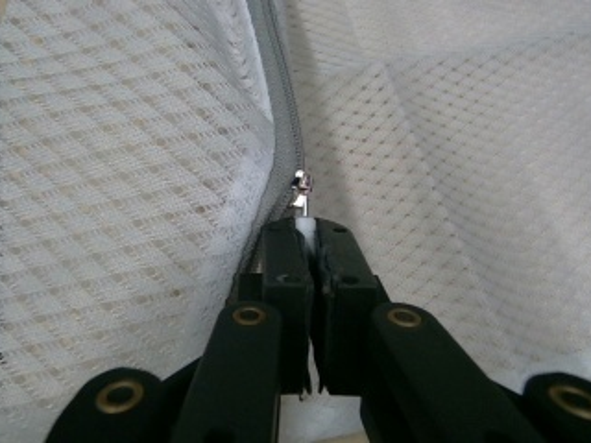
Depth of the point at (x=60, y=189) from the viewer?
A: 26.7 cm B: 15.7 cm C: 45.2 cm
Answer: B
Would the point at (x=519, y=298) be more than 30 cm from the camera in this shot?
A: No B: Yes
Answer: A
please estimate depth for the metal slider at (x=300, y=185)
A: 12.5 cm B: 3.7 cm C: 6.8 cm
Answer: A
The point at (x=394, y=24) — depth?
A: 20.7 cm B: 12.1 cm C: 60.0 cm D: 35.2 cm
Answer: A
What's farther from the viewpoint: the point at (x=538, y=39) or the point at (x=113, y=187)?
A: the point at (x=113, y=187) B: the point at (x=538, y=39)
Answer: B
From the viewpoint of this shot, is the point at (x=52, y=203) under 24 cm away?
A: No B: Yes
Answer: B
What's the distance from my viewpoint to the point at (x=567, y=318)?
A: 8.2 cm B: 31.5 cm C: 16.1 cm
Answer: C
